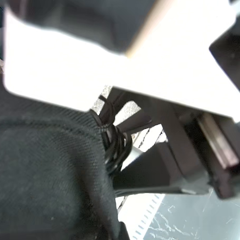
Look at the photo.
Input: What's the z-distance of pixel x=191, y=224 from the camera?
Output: About 42.0cm from the camera.
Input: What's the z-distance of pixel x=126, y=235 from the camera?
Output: About 7.9cm from the camera.
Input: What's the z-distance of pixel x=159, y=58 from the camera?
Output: About 5.0cm from the camera.
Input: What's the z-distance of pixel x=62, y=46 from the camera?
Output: About 4.1cm from the camera.
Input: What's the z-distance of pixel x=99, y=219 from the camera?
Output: About 8.7cm from the camera.
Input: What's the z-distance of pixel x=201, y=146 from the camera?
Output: About 8.7cm from the camera.
